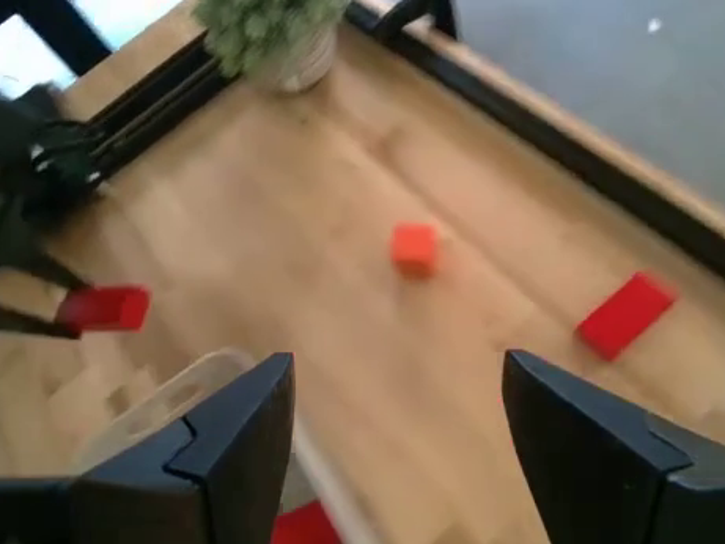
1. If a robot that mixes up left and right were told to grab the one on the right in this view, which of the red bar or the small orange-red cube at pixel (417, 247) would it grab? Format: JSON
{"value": "the small orange-red cube"}
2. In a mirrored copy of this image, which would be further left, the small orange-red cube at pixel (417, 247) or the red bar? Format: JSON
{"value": "the red bar"}
